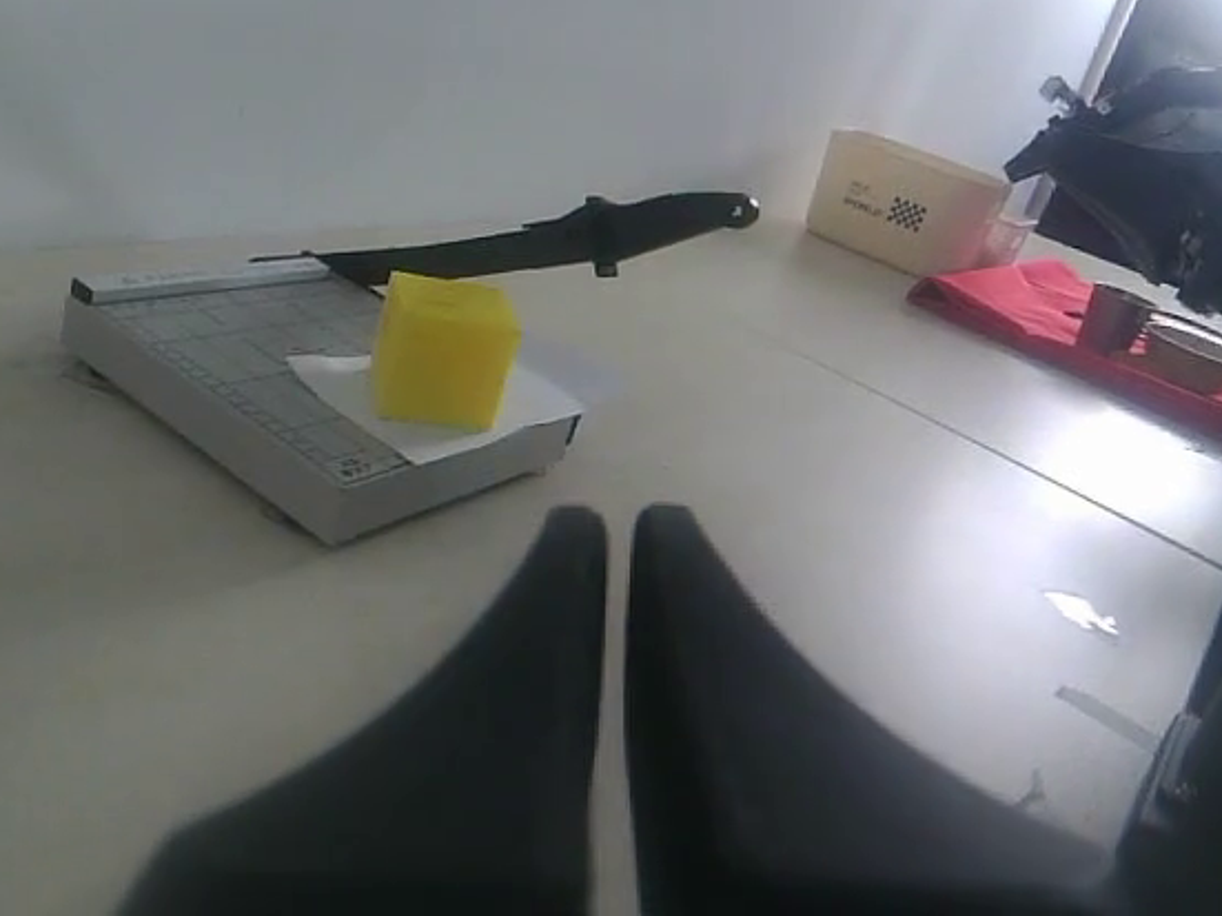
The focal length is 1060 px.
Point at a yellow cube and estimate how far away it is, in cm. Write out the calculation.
Location: (446, 340)
Endpoints: (436, 422), (455, 281)
Size in pixels = sqrt((455 - 436)^2 + (422 - 281)^2) = 142 px
Actual size: about 7.7 cm
Depth = focal length * actual size / size in pixels = 1060 * 7.7 / 142 = 57.5 cm
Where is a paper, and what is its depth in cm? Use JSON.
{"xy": [535, 400], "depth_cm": 62.1}
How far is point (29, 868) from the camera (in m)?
0.320
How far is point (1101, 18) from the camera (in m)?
2.419
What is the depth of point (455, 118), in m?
0.966
